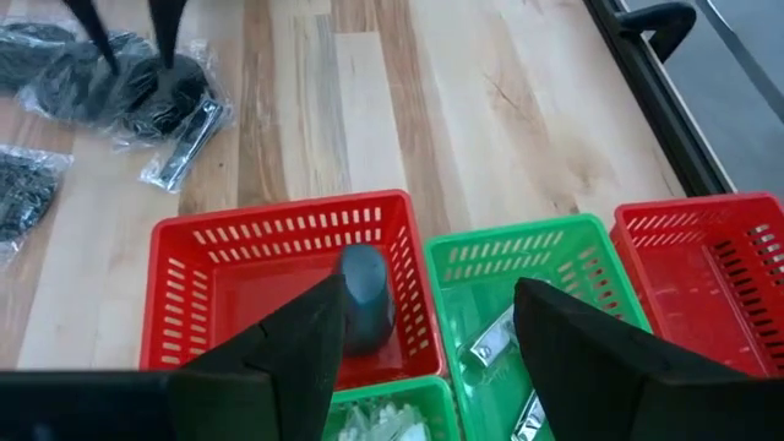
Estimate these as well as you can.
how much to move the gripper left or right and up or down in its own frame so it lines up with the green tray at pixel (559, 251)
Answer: right: 10.2 cm and down: 5.7 cm
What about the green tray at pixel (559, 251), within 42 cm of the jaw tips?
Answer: yes
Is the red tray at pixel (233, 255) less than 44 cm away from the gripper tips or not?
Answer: yes
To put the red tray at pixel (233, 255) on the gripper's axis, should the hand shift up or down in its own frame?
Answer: down
